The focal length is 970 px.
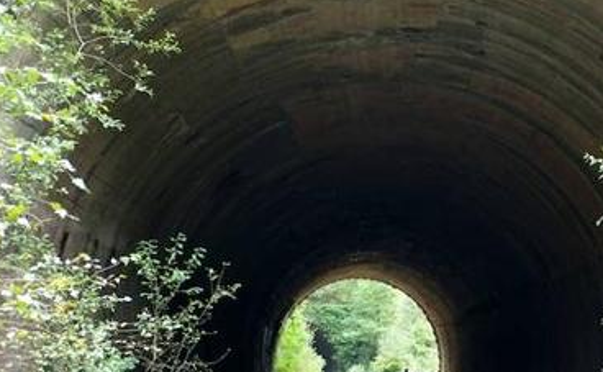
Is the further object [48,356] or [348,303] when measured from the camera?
[348,303]

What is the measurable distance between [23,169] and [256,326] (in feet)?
48.0

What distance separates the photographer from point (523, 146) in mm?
11509

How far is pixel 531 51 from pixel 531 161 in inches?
116

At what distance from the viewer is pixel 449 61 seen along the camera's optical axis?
33.3ft

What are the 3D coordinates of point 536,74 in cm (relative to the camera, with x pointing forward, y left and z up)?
(949, -234, 111)

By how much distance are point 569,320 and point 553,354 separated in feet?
4.68

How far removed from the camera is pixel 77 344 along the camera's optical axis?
20.8 ft

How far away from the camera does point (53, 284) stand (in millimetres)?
5536

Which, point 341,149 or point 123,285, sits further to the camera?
point 341,149

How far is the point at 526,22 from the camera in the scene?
27.8 feet

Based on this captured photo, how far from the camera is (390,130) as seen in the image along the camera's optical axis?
504 inches

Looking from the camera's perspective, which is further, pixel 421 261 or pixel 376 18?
pixel 421 261

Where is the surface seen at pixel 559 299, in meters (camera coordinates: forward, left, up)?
(14.89, -4.01, -1.76)

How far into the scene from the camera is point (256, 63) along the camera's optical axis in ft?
31.7

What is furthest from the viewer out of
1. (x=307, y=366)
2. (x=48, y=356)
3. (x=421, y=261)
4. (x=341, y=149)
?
(x=307, y=366)

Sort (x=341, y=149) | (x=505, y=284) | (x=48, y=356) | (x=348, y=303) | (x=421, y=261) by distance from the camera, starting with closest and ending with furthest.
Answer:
1. (x=48, y=356)
2. (x=341, y=149)
3. (x=505, y=284)
4. (x=421, y=261)
5. (x=348, y=303)

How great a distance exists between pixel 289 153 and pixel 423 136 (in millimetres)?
1804

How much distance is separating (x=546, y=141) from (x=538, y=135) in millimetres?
119

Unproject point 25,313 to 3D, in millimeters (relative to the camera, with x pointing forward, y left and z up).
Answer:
(5340, 1474, -682)

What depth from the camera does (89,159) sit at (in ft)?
28.0

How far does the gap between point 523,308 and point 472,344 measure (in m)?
6.13

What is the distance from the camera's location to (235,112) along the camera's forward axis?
34.8 ft
